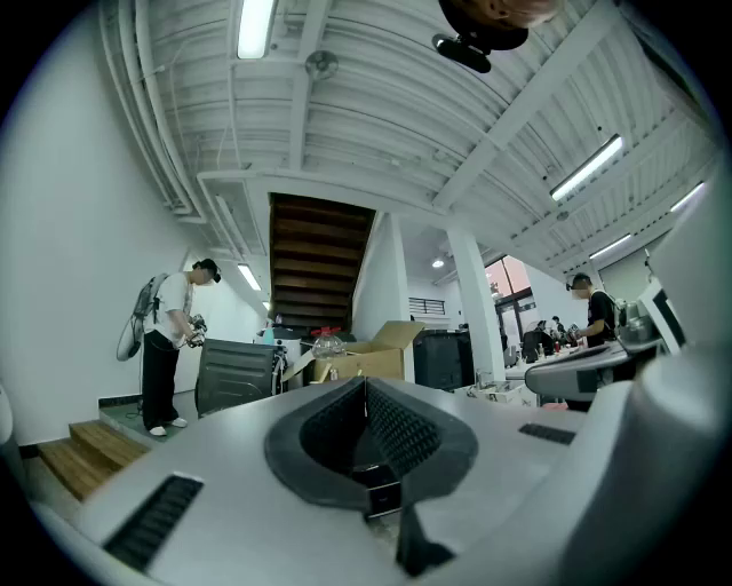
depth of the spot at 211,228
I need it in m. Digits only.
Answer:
2.00
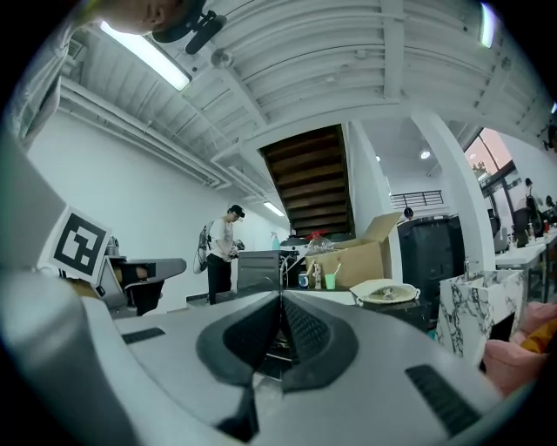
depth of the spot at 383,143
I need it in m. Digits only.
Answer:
2.73
